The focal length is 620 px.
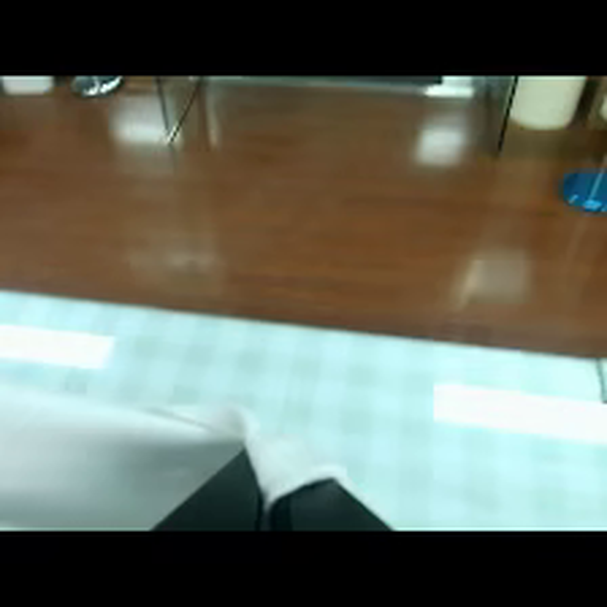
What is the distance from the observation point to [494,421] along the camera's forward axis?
2.611 ft

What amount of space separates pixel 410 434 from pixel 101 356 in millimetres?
441

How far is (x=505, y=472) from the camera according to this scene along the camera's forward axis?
29.54 inches

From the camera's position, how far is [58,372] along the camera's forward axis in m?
0.872

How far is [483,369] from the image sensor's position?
2.783 feet

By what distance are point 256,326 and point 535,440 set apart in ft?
1.323

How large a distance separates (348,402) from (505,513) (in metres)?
0.230

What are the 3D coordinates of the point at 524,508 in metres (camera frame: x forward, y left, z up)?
(0.721, -0.302, -0.198)

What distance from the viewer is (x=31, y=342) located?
35.76 inches

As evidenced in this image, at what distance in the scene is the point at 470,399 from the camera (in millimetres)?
819

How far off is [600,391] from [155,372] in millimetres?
593

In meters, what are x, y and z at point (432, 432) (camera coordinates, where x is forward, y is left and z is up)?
(0.791, -0.215, -0.121)

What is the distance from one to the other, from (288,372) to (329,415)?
0.288ft

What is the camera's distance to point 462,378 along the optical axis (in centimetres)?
84.1

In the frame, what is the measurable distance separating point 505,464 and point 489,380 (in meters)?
0.125

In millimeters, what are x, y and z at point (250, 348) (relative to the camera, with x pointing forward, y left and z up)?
(890, 18, -16)

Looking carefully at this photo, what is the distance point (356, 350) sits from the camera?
879 millimetres

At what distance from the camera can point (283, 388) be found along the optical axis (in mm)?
844
